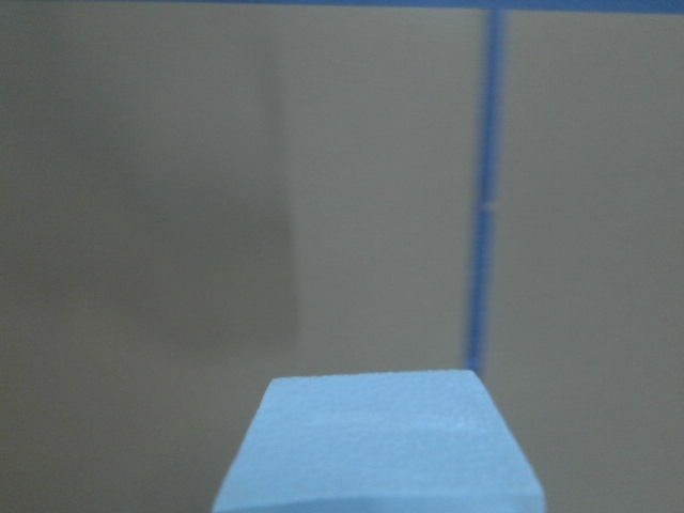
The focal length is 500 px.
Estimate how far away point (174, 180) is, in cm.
24.3
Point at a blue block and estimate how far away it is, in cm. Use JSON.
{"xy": [392, 442], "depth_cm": 10.9}
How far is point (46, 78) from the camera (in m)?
0.232
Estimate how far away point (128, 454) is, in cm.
25.4
